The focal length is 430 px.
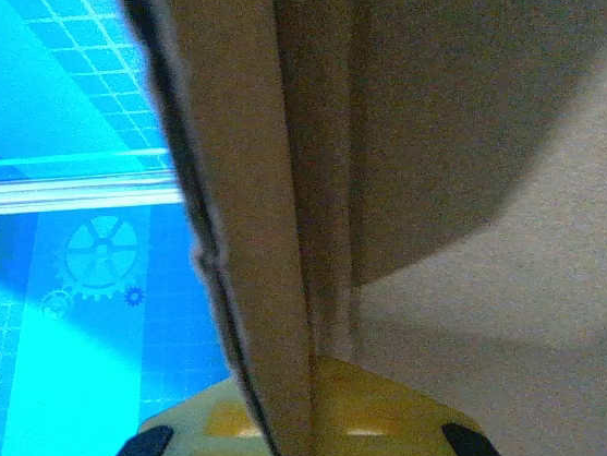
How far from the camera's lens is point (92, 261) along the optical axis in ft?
2.208

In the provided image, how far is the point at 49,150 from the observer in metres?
0.604

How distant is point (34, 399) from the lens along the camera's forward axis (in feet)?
2.004

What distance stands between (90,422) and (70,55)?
0.488m

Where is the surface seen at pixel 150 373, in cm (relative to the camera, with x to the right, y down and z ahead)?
(-22.2, 21.1, 61.9)

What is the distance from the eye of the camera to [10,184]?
26.84 inches

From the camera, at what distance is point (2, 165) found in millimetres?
637

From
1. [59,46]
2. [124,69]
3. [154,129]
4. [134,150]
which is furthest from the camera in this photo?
[134,150]

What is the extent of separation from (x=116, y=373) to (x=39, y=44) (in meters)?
0.445

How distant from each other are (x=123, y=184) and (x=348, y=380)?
2.233 ft

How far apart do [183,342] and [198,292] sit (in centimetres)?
7.5

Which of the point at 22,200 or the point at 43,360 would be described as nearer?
the point at 43,360

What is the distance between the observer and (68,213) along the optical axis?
0.699 m

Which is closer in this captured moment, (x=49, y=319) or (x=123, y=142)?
(x=123, y=142)

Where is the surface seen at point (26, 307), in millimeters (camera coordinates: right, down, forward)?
(-428, 122, 653)

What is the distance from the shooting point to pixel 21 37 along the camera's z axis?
0.406m

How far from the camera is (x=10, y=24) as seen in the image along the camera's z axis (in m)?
0.391

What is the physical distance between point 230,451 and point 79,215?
0.734m

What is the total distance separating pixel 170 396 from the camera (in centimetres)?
60.8

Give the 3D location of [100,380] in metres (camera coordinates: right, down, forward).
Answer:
(-0.295, 0.221, 0.618)

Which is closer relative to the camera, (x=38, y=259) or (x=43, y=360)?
(x=43, y=360)

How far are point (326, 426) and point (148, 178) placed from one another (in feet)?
2.210

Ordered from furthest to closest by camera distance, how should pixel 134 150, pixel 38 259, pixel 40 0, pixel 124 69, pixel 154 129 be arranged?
pixel 38 259, pixel 134 150, pixel 154 129, pixel 124 69, pixel 40 0
